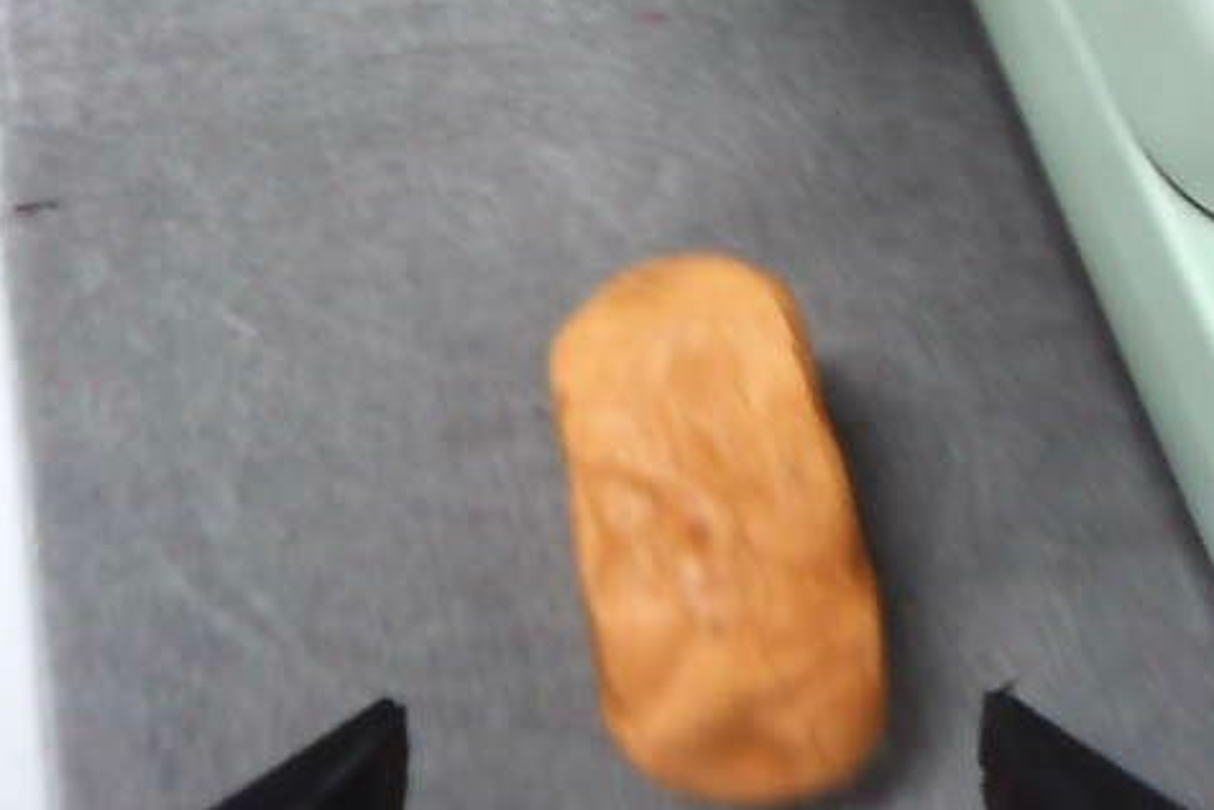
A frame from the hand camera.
the orange-brown potato located at (719, 545) physical width	0.045 metres
the orange-brown potato located at (719, 545) estimated length	0.094 metres
the orange-brown potato located at (719, 545) depth (from camera)	0.182 metres
